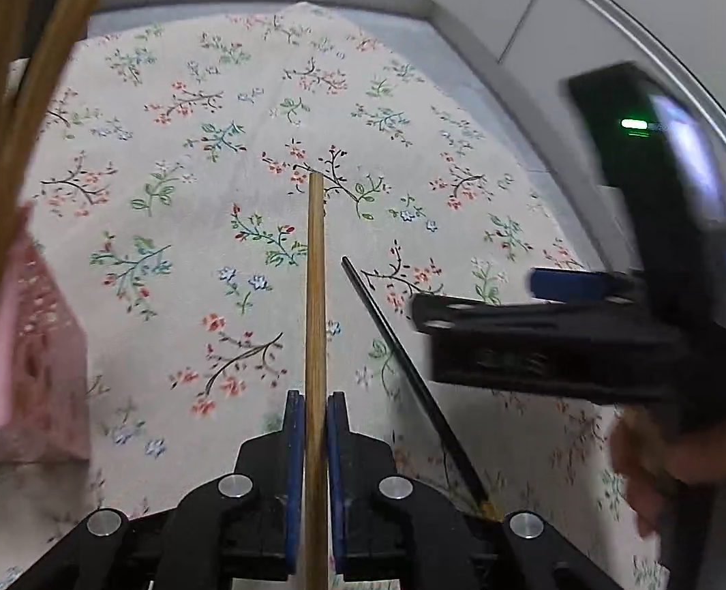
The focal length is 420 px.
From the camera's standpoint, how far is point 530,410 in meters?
0.237

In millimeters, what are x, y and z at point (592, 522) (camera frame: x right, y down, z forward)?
(152, 143, 212)

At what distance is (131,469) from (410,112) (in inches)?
12.86

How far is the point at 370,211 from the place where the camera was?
10.81 inches

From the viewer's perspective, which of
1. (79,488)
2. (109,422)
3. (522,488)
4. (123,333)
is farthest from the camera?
(522,488)

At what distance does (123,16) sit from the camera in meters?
0.758

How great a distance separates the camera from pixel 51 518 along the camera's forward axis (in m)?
0.133

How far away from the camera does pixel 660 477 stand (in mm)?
124

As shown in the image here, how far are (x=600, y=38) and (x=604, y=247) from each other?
43.2cm

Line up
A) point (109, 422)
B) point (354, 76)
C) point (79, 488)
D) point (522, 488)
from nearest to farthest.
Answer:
point (79, 488), point (109, 422), point (522, 488), point (354, 76)

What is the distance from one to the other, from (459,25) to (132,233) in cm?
115.0

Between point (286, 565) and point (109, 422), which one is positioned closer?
point (286, 565)

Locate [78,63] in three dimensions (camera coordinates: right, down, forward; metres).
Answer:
(-0.236, -0.202, 0.257)

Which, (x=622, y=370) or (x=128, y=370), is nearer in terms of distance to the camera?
(x=622, y=370)

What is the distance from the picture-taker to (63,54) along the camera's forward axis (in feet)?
0.260

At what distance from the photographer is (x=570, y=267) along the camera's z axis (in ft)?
1.004

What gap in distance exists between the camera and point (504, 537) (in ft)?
0.205

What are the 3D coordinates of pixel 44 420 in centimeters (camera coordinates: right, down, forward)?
(-10.7, 4.3, 10.8)

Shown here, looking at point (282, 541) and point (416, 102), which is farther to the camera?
point (416, 102)

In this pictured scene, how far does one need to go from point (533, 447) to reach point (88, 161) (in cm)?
33.3

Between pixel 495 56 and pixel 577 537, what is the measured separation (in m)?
1.058

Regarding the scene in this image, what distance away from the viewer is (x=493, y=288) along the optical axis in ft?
0.903

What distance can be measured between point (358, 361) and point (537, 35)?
0.929 metres
